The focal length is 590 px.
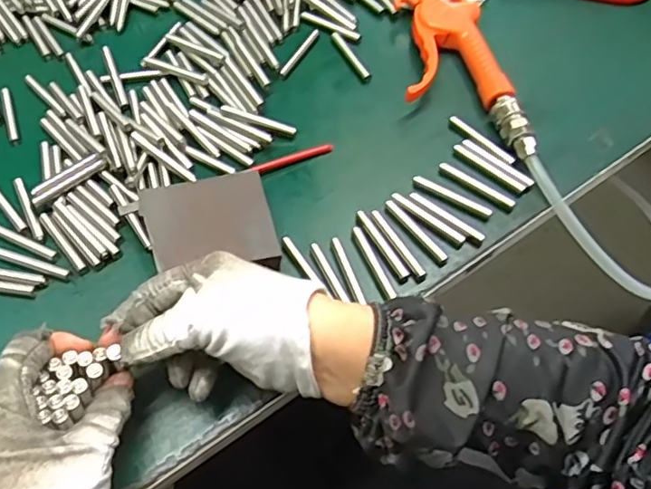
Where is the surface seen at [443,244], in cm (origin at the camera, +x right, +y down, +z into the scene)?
(7.8, 0.0, 40.1)

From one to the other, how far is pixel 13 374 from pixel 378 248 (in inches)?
9.01

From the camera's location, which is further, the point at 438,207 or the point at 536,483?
the point at 438,207

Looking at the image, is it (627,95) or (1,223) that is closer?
(1,223)

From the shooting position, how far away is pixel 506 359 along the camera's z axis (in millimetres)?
300

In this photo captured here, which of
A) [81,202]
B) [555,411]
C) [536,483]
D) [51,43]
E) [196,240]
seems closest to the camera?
[555,411]

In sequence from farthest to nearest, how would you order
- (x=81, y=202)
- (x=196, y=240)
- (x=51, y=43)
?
(x=51, y=43) > (x=81, y=202) > (x=196, y=240)

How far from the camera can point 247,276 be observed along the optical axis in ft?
1.003

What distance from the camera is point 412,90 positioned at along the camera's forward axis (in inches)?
17.34

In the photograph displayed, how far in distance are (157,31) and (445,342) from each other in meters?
0.378

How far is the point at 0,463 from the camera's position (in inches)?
10.61

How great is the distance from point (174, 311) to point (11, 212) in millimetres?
189

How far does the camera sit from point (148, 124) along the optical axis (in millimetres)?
442

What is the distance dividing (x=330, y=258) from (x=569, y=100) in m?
0.238

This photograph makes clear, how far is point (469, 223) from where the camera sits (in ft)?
1.343

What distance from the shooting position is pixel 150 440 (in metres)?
0.339

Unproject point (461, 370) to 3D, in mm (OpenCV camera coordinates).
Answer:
(65, 61, 294)

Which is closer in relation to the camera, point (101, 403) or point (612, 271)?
point (101, 403)

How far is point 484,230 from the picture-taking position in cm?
40.9

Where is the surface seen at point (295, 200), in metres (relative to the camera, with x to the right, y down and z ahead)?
(-0.022, -0.031, 0.418)

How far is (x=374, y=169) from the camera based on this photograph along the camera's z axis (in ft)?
1.431

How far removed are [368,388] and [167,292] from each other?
0.383 ft

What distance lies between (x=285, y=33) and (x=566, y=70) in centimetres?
23.2
